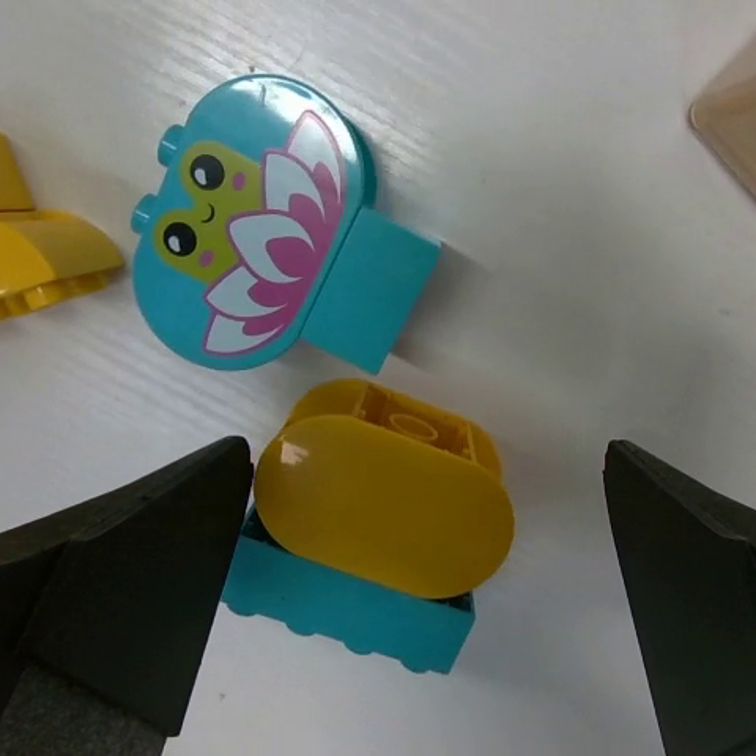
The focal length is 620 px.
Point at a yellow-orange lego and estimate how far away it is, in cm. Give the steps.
Location: (377, 487)
Edges: (268, 446), (512, 532)
Size in pixels = sqrt((512 - 268)^2 + (532 - 446)^2) = 259 px
Actual size ≈ 5.9 cm
Distance from the camera = focal length * actual size / size in pixels = 620 * 5.9 / 259 = 14.1 cm
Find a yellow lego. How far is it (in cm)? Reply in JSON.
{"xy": [10, 259], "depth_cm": 12.9}
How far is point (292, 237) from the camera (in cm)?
12.9
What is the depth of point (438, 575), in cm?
14.6
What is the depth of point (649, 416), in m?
0.17
